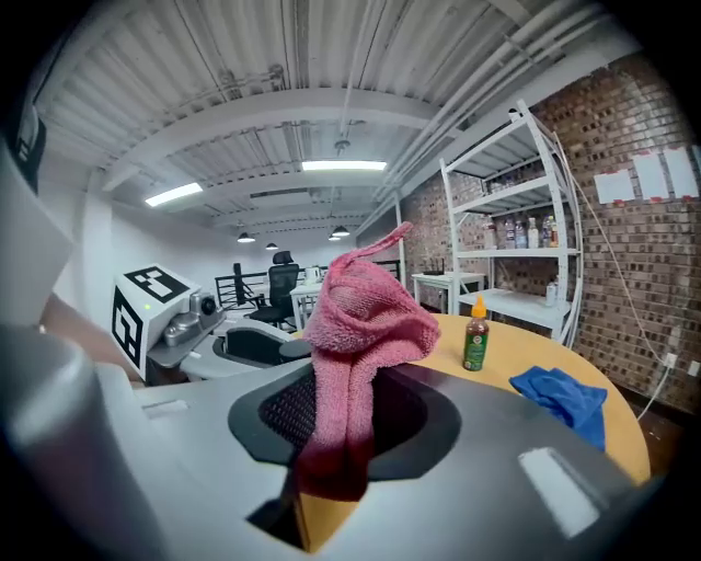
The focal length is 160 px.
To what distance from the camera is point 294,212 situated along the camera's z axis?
185.05 inches

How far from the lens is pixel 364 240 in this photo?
5833 millimetres

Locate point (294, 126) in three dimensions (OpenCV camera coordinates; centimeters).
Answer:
(-77.0, -211.8, 177.9)

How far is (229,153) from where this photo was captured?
6.594ft

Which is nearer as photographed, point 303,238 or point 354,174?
point 354,174

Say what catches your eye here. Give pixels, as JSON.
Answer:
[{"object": "pink cloth", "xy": [360, 319]}]

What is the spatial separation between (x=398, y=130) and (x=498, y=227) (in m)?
2.03

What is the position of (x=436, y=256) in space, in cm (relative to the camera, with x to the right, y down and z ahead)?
(152.0, -34.7, 265.8)

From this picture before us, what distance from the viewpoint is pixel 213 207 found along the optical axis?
3732mm

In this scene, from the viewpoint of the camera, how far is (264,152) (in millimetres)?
2257

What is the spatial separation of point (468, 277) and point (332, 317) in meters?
2.11

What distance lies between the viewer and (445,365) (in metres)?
0.36

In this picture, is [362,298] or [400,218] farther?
[400,218]

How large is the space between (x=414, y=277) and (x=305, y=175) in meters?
2.94

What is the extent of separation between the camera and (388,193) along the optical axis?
381.6 cm

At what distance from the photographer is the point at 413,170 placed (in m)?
2.73

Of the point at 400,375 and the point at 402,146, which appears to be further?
the point at 402,146

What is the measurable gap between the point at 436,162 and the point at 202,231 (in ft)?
19.82
